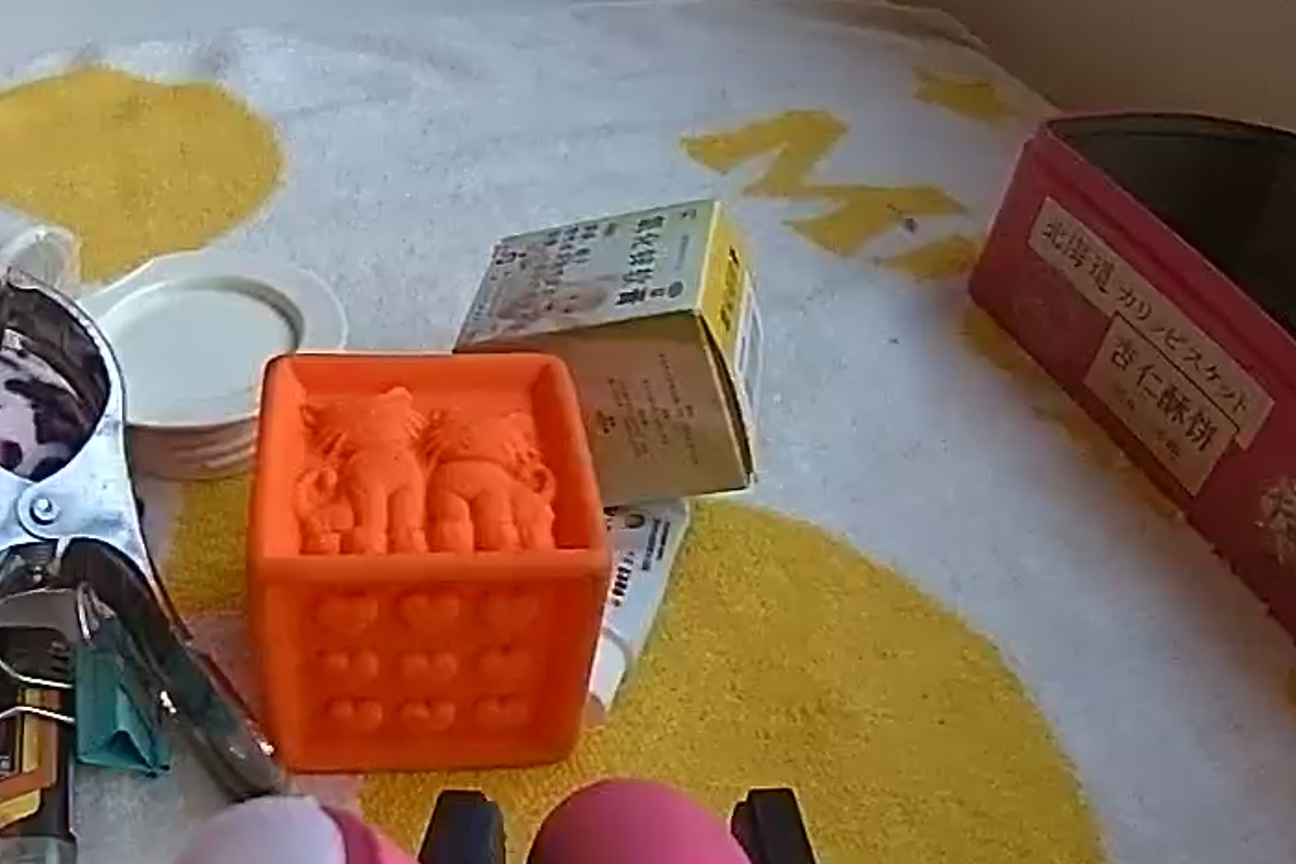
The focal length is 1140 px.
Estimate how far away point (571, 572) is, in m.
0.164
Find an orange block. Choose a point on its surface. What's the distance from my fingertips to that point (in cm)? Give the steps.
Where the fingertips would meet: at (613, 823), depth ≈ 13.1 cm
Orange block: at (430, 548), depth ≈ 16.4 cm
Ahead = object depth − fingertip depth = 16.4 − 13.1 = 3.3 cm
Right of the fingertips ≈ -2.7 cm
Down from the fingertips ≈ -3.2 cm
Distance = √(ahead² + right² + down²) = √(3.3² + (-2.7)² + (-3.2)²) = 5.3 cm
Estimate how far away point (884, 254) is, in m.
0.339
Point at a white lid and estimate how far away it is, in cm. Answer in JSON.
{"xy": [193, 322], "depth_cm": 24.2}
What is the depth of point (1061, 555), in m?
0.256
